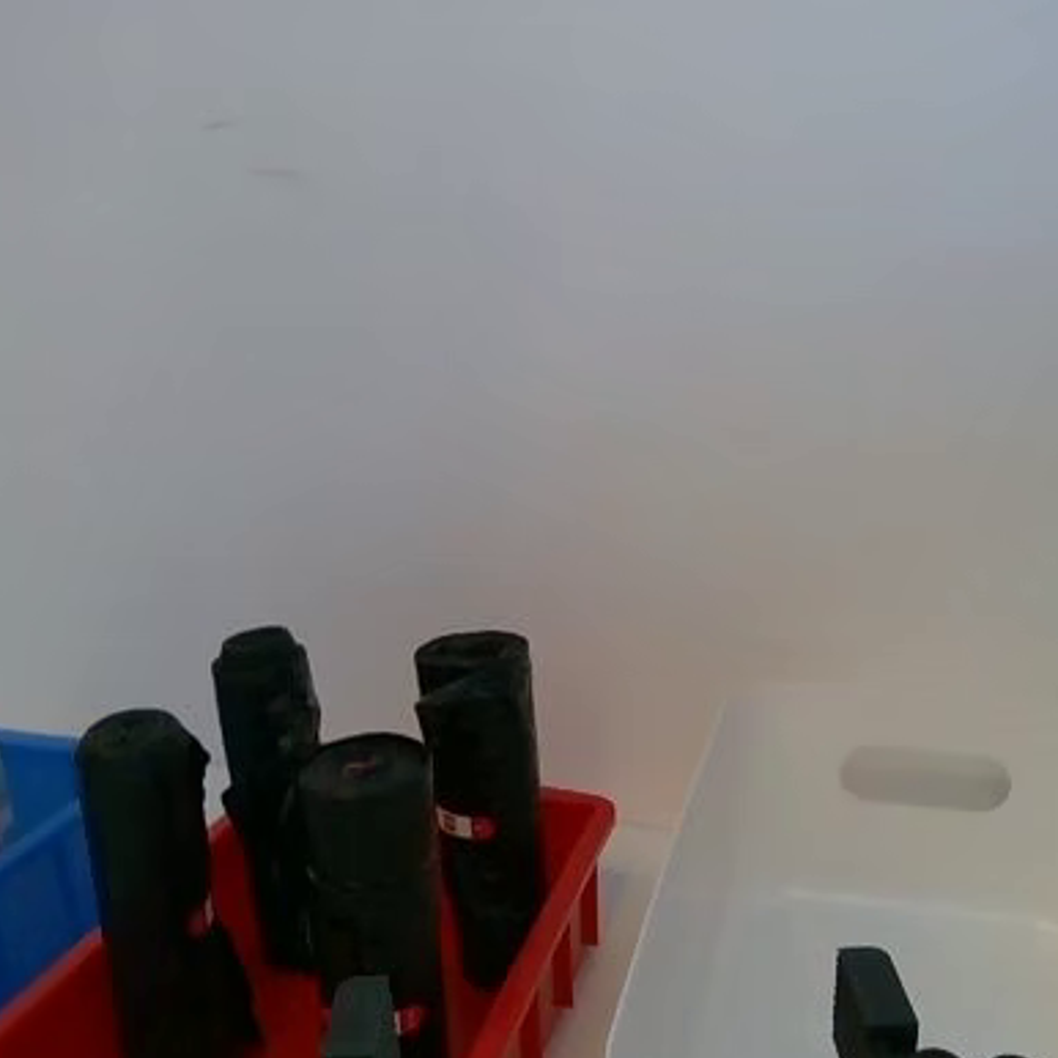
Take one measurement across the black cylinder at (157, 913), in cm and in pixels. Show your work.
Actual span ≈ 3.6 cm
Edges: (103, 922), (208, 905)
Apparent span = sqrt((208 - 103)^2 + (922 - 905)^2) = 106 px
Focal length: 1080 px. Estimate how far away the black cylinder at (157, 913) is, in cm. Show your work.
Distance from the camera = focal length * actual span / apparent span = 1080 * 3.6 / 106 = 36.7 cm
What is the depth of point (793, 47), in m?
0.461
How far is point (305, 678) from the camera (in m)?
0.467
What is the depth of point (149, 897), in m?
0.375
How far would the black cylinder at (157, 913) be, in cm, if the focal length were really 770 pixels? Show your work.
Distance from the camera = focal length * actual span / apparent span = 770 * 3.6 / 106 = 26.2 cm
